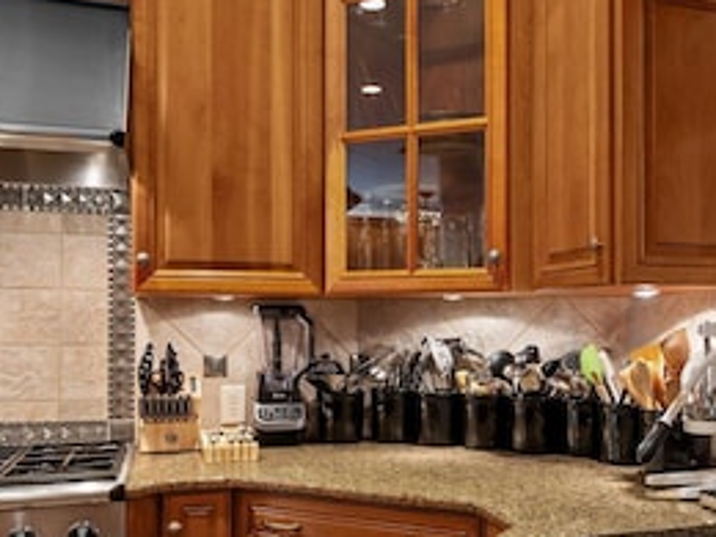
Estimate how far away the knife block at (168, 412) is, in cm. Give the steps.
Endpoints: (192, 380), (192, 451)
Actual size: about 20.6 cm
Size in the image = 451 - 380 = 71 px
Focal length: about 870 px
Distance from the camera = focal length * actual size / size in the image = 870 * 20.6 / 71 = 252.4 cm
